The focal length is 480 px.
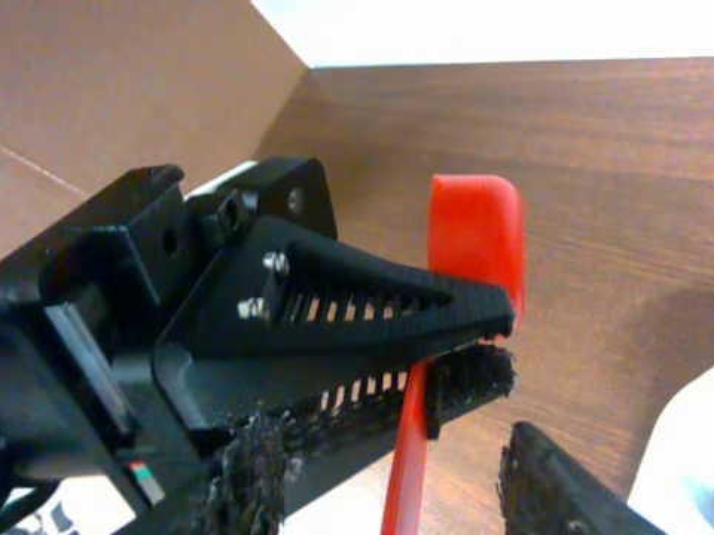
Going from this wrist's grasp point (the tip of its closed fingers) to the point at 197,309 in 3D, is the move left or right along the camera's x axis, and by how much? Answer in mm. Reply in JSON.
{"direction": "left", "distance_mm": 44}

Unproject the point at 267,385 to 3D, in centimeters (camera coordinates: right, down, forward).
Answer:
(-1.9, 2.6, 10.6)

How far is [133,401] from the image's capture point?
0.354ft

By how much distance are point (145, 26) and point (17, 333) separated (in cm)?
76.9

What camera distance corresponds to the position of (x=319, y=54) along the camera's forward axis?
864 mm

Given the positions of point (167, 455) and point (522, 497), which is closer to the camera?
point (522, 497)

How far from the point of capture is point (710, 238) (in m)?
0.379

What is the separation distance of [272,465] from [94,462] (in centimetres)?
6.2

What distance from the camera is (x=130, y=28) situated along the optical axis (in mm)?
717

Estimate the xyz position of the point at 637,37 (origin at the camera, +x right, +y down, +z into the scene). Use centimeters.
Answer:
(30.0, -24.6, 48.7)

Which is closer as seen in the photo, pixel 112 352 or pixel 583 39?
pixel 112 352

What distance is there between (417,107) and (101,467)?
645mm

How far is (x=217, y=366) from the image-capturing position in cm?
10.2

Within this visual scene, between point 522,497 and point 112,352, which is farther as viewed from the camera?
point 112,352

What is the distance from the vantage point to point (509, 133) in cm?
56.0

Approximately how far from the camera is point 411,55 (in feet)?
2.382

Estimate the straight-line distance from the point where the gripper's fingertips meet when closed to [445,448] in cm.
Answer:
36.8

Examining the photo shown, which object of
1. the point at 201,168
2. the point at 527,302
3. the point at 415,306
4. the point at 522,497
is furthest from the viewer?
the point at 201,168

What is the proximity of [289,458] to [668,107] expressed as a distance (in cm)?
51.2

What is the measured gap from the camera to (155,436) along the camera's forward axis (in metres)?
0.111

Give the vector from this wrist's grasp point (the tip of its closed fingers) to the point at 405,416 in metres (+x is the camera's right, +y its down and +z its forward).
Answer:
(0.004, 0.001, 0.021)

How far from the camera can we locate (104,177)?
2.442ft

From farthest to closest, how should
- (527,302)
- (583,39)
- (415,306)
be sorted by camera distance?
(583,39) > (527,302) > (415,306)

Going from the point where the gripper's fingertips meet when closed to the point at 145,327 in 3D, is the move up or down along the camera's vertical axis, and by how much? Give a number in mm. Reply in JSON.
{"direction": "up", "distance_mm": 21}

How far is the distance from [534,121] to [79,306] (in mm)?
548

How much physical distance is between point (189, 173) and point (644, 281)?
2.285 ft

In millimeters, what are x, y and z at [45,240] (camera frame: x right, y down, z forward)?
(-65, -6, 107)
